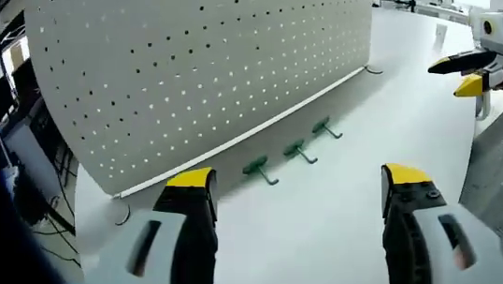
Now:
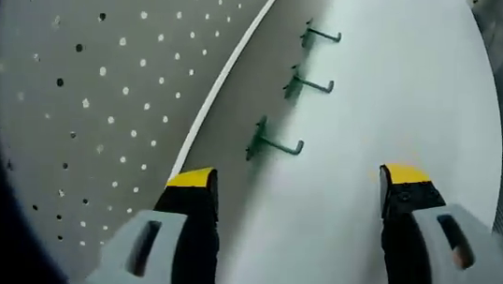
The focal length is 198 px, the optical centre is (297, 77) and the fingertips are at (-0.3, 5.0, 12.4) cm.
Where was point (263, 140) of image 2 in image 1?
[258, 169]
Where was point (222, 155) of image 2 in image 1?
[221, 167]
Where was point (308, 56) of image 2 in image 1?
[312, 140]
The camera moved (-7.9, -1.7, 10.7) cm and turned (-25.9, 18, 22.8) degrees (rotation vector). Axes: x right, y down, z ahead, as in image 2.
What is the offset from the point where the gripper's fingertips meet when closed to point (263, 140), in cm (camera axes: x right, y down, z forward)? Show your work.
In image 1: (258, 169)
Lens distortion: too large to triangulate
Estimated depth: about 17.9 cm
Right of the camera: about -3.2 cm
Down from the camera: about 5.9 cm
From the fingertips = (right, down, depth) - fingertips = (-3.2, 5.9, 17.9) - (-0.3, 5.0, 12.4) = (-2.9, 0.9, 5.5) cm
If I closed now, would that point be between the fingertips? no
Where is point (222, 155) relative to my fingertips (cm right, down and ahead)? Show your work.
In image 1: (221, 167)
Lens distortion: too large to triangulate
Estimated depth: about 17.6 cm
Right of the camera: about -7.5 cm
Down from the camera: about 7.7 cm
From the fingertips = (right, down, depth) - fingertips = (-7.5, 7.7, 17.6) - (-0.3, 5.0, 12.4) = (-7.2, 2.7, 5.2) cm
If I closed now, would that point be between the fingertips? no
